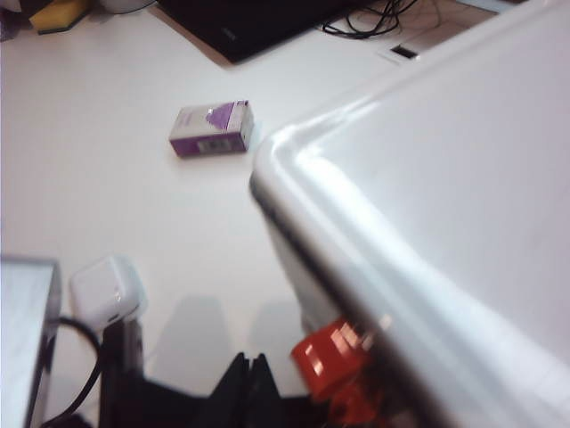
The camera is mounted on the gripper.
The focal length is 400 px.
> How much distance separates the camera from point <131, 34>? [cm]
70.1
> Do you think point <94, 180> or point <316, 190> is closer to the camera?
point <316, 190>
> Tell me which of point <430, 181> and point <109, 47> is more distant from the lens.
point <109, 47>
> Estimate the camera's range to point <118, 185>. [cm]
41.4
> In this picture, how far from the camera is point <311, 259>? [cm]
11.2
